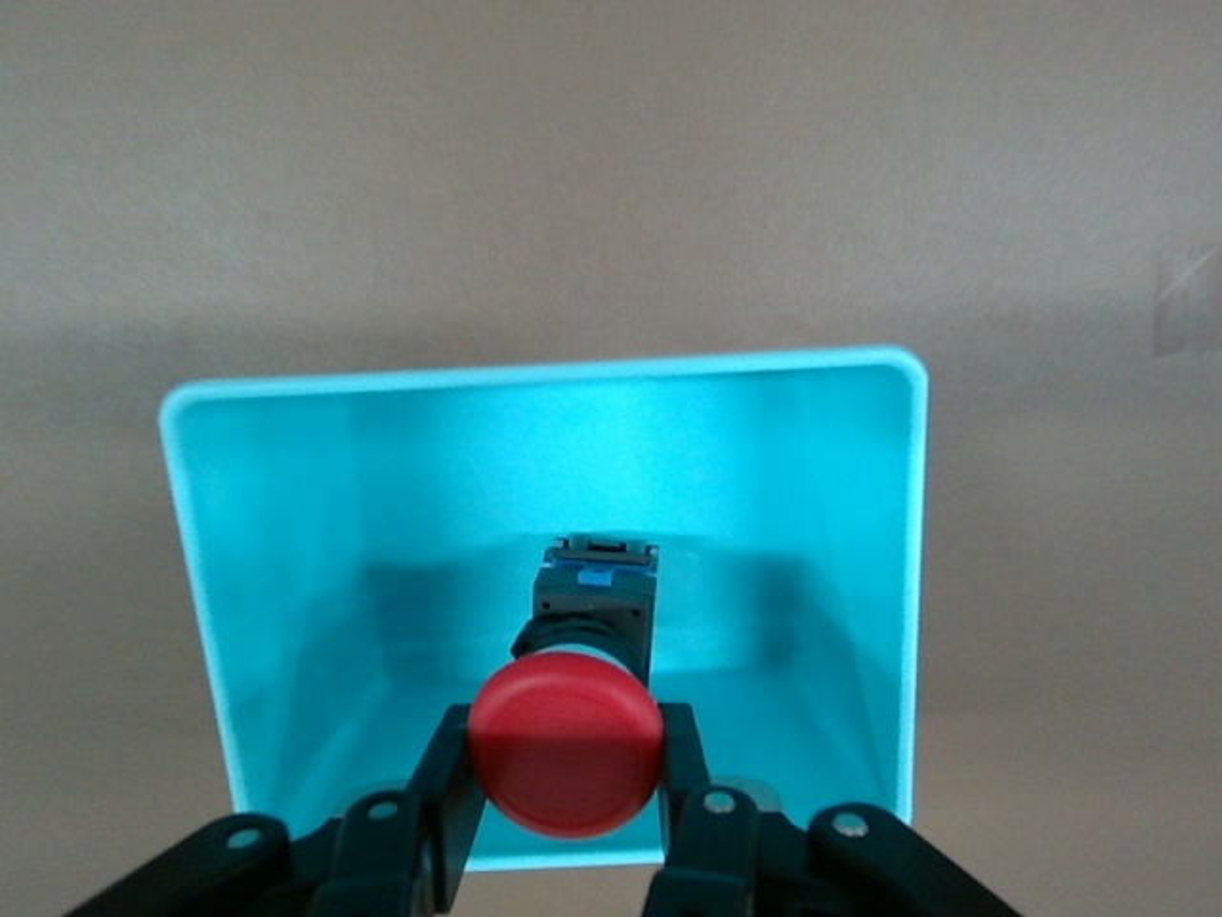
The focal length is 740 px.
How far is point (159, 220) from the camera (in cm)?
19.6
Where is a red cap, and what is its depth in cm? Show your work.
Pixel: (562, 726)
Edges: (470, 745), (661, 745)
Span in pixels = 661 - 470 = 191 px
Physical span ≈ 3.7 cm
Distance from the camera = focal length * physical span / span in pixels = 740 * 3.7 / 191 = 14.3 cm
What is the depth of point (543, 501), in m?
0.214
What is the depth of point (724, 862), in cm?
9.8
